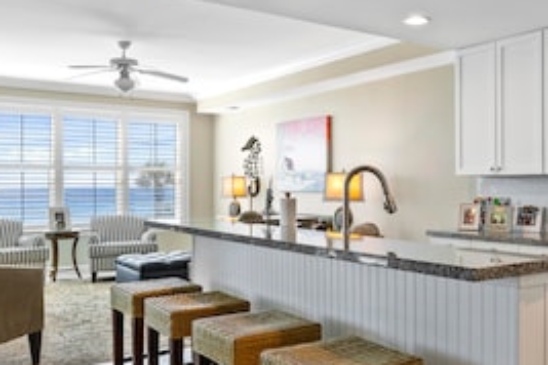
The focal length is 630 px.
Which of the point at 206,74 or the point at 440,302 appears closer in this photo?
the point at 440,302

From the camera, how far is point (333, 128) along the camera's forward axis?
667cm

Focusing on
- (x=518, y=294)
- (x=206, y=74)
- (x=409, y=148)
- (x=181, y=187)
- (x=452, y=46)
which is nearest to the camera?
(x=518, y=294)

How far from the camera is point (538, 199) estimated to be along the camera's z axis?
4.38 metres

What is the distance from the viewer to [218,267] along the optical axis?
3.48m

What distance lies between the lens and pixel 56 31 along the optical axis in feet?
19.8

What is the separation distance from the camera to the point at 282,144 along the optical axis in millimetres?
7675

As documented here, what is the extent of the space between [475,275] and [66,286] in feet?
22.4

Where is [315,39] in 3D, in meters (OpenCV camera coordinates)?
(0.43, -1.38, 6.06)

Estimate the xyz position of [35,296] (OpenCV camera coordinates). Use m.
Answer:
(-1.47, 0.72, 4.25)

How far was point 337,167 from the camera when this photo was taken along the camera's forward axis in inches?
262

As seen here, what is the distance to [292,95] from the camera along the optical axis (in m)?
7.42

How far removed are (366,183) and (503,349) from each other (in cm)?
426

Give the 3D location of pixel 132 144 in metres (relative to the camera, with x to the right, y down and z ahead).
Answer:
(-1.98, -0.55, 9.49)

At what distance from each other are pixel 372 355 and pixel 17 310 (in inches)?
116

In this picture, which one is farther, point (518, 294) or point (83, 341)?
point (83, 341)

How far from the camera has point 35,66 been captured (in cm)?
782

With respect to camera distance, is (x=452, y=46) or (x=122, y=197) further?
(x=122, y=197)

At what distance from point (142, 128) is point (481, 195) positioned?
19.6ft

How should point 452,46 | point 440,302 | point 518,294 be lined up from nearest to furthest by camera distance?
point 518,294 → point 440,302 → point 452,46

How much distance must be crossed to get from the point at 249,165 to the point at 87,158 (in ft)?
7.82

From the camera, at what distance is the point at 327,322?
2521 millimetres

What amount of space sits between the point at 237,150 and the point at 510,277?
7541 mm
